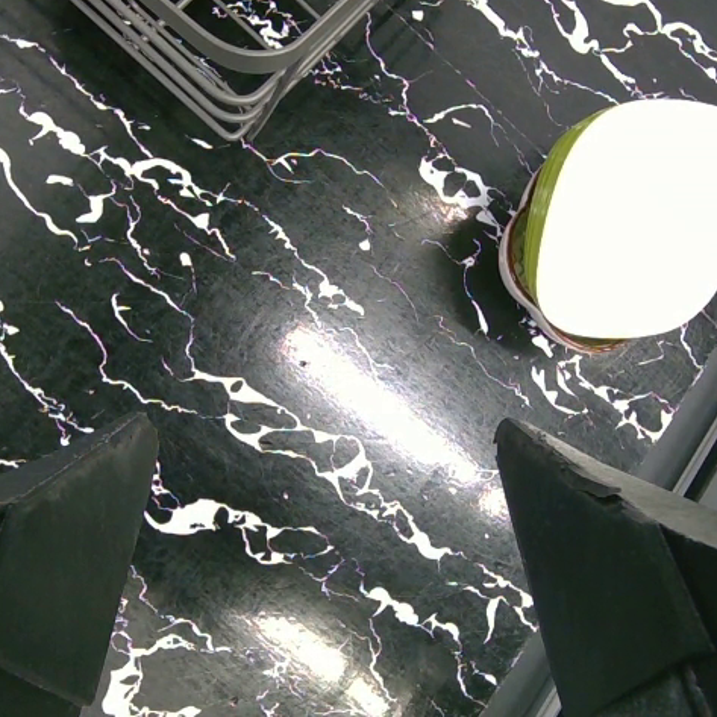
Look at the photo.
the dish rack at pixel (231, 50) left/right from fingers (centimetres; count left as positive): 3.0
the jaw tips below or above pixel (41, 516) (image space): above
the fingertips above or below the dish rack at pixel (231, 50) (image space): below
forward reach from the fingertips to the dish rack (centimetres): 10.3
